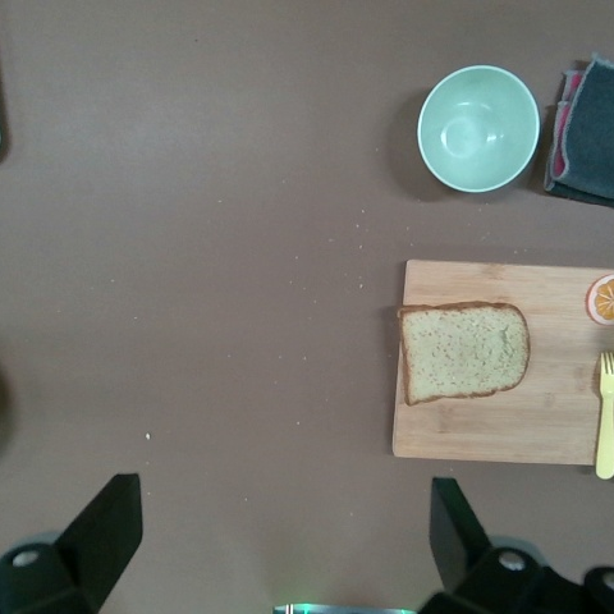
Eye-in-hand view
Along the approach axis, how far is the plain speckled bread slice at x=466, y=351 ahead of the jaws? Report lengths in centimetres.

Around 39 cm forward.

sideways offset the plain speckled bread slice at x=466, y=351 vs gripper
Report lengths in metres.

0.17 m to the right, more or less.

